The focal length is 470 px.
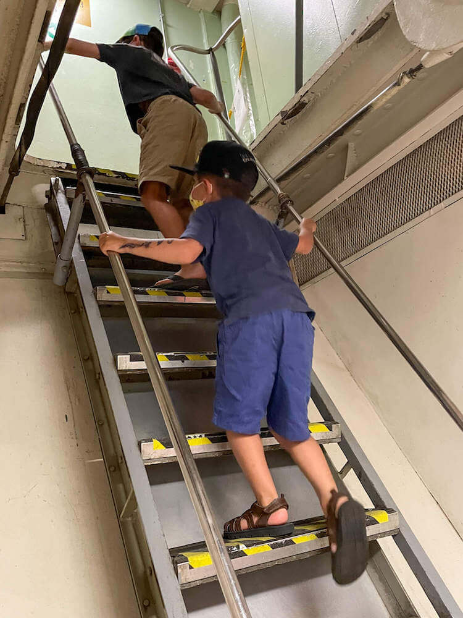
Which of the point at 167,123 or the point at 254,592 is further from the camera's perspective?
the point at 167,123

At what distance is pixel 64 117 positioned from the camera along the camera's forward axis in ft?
6.64

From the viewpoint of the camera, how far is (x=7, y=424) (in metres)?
1.56

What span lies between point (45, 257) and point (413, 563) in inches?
70.5

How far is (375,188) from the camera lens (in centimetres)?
215

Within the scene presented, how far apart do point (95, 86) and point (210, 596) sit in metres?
3.29

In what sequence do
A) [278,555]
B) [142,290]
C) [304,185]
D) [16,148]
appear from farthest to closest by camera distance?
[304,185] > [16,148] > [142,290] > [278,555]

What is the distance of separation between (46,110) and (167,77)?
144cm

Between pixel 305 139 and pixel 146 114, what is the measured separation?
0.76 m

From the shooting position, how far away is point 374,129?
2.06 metres

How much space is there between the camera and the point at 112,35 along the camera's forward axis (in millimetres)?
3549

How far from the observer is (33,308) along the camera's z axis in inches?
75.0

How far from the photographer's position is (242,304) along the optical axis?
129 cm

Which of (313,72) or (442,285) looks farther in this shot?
(313,72)

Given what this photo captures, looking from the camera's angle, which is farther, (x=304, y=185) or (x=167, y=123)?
(x=304, y=185)

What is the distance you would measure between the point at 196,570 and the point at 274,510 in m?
0.26

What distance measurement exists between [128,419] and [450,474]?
4.08 feet

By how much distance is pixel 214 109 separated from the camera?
227 cm

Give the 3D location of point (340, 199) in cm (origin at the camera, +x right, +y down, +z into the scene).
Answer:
(54, -54, 233)

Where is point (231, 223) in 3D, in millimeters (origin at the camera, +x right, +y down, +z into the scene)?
(1, -253, 1402)

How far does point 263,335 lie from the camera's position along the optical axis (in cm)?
126

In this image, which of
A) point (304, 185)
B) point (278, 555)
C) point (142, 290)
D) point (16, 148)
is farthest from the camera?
point (304, 185)

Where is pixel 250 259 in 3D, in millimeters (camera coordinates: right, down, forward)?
(56, -141, 1364)
